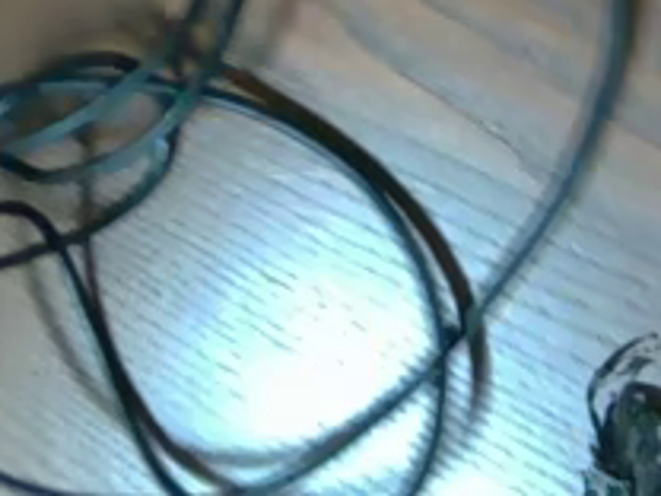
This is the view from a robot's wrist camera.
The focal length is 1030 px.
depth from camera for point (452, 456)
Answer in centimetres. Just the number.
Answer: 27.2
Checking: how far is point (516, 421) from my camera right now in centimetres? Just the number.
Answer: 26.3
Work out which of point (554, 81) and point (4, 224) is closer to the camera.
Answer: point (554, 81)
